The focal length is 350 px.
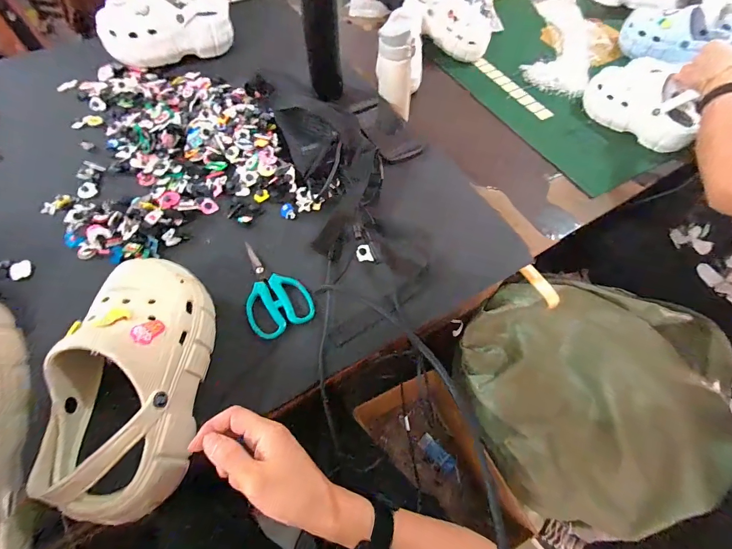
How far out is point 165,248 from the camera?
510 mm

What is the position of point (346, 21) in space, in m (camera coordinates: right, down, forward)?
(-0.058, -0.735, 1.024)

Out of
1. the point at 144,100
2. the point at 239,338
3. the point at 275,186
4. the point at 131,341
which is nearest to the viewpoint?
the point at 131,341

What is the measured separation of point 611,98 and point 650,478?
77.0 cm

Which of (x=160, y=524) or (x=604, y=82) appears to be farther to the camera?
(x=604, y=82)

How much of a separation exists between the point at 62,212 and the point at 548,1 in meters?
1.344

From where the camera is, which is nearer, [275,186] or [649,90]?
[275,186]

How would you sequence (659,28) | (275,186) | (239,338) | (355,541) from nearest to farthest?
(355,541) → (239,338) → (275,186) → (659,28)

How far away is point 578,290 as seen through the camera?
0.716 m

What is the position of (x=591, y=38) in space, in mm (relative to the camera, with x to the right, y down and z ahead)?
(642, -673, 1008)

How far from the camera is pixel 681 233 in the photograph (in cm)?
78.8

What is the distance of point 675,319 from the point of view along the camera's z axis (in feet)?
2.211

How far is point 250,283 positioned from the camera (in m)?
0.480

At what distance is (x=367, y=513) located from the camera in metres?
0.288

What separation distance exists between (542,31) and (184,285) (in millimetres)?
1198

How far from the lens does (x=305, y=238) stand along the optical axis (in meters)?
0.518

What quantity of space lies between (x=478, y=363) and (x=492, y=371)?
32 mm

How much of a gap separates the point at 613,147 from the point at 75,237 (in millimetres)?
1065

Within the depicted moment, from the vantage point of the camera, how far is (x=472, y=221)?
57.1 centimetres

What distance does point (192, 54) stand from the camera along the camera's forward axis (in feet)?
2.418

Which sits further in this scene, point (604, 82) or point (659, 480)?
point (604, 82)

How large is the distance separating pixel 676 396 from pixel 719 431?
0.082m

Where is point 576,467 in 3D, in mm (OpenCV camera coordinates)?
(403, 372, 671)
